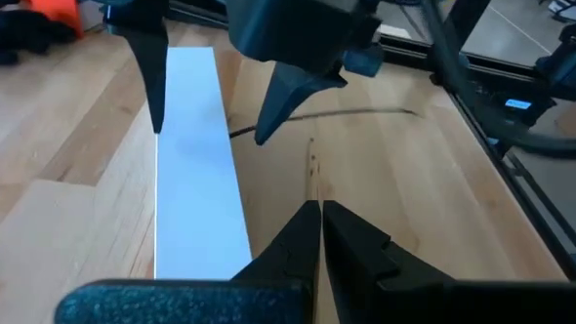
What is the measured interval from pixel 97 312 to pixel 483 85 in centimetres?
65.2

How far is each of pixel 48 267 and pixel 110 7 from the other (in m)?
0.16

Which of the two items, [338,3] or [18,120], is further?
[18,120]

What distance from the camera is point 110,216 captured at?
9.12 inches

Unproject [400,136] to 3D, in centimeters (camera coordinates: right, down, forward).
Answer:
(13.8, -3.2, 38.5)

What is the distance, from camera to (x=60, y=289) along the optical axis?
191mm

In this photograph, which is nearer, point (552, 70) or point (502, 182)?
point (502, 182)

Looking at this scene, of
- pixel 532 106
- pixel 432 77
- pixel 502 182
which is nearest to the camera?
pixel 502 182

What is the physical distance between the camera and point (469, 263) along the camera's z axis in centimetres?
26.8

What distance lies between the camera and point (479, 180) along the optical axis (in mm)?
354

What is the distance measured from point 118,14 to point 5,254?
0.17m

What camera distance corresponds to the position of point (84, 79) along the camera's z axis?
1.104ft

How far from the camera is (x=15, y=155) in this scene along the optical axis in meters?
0.25

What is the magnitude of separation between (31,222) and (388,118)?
373mm

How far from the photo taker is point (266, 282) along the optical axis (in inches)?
1.38

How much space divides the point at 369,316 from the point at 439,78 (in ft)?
1.77

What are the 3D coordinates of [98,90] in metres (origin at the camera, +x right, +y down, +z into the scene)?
(-0.199, -0.075, 0.329)

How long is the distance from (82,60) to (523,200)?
520mm

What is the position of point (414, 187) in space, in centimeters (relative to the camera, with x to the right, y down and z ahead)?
(13.0, 2.6, 32.3)

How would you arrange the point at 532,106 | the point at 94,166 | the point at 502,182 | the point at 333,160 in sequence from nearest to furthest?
the point at 94,166 < the point at 333,160 < the point at 502,182 < the point at 532,106

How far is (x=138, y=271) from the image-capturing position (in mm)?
207

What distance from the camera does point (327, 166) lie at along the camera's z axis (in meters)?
0.32

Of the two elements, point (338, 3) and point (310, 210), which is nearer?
point (310, 210)
